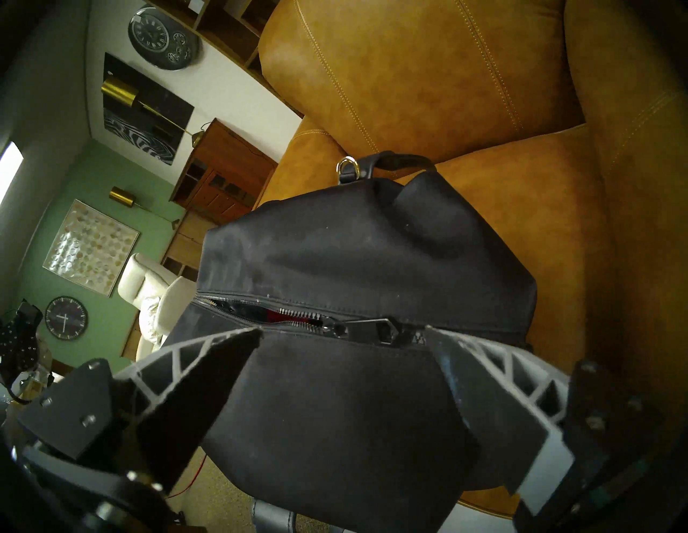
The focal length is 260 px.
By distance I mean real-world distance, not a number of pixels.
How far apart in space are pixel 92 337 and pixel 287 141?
371.5 centimetres

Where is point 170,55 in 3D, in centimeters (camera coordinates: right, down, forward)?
(-127.3, -154.2, 160.2)

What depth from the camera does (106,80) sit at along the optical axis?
171.3 centimetres

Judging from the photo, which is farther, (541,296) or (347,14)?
(347,14)

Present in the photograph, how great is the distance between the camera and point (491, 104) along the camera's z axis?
389 mm

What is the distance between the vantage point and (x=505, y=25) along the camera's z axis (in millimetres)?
295

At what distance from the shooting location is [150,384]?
6.5 cm

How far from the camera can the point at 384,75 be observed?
450 millimetres

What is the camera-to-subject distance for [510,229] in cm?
31.8

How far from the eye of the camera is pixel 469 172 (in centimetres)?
41.5

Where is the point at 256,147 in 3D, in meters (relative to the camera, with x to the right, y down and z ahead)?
(-0.846, -1.142, 2.548)

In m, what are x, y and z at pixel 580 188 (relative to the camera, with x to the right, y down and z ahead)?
(0.301, -0.091, 0.278)

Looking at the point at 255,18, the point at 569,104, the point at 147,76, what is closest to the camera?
the point at 569,104

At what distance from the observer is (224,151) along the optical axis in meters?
2.340

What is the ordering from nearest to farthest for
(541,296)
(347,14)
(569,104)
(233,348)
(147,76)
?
(233,348), (541,296), (569,104), (347,14), (147,76)

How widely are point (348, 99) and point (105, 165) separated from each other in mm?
4453

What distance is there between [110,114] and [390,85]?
3.720m

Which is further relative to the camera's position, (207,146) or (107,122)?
(107,122)

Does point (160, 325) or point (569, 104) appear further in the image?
point (160, 325)

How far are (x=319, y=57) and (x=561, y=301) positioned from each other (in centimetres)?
60.3

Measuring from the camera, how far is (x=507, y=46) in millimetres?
315

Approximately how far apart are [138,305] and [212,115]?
205.3 cm

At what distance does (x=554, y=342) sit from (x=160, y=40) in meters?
2.582
